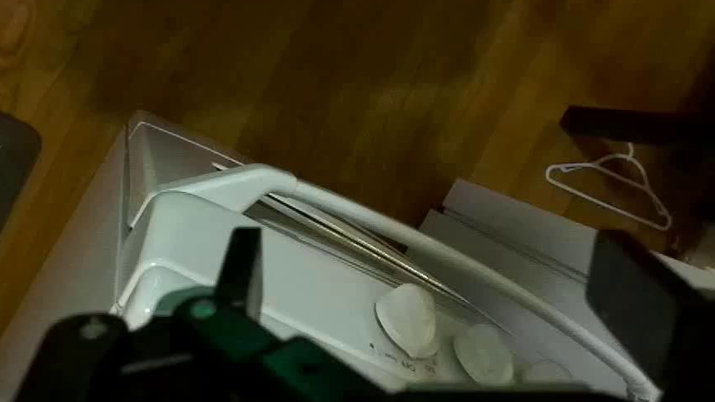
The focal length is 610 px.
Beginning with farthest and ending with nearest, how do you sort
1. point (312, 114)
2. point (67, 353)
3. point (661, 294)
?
point (312, 114) → point (661, 294) → point (67, 353)

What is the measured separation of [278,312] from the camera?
1.142ft

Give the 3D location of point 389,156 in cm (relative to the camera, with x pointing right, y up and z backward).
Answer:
(6.6, 9.5, -132.0)

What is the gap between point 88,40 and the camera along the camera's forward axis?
1064mm

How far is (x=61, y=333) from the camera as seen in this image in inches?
4.03

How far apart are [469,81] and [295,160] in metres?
0.421

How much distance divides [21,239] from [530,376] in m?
0.985

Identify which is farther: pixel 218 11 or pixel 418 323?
pixel 218 11

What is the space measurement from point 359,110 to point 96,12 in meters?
0.542

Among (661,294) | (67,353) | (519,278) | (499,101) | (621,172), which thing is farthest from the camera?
(621,172)

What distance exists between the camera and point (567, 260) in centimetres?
99.2

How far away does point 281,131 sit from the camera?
48.22 inches

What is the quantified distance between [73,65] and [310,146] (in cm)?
47.7

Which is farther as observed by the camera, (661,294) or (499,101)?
(499,101)

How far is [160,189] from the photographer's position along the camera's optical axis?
1.272ft

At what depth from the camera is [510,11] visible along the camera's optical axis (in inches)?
52.95

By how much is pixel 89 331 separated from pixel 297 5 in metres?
1.155

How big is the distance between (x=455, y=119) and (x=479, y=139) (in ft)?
0.250

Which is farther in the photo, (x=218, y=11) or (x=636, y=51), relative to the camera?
(x=636, y=51)

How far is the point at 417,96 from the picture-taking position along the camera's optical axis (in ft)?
4.305

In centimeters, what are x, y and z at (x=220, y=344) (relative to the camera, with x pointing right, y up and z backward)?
(-2.3, -2.4, -10.3)

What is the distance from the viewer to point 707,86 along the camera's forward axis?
1584 millimetres

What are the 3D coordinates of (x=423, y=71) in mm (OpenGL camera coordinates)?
(138, 276, -1304)
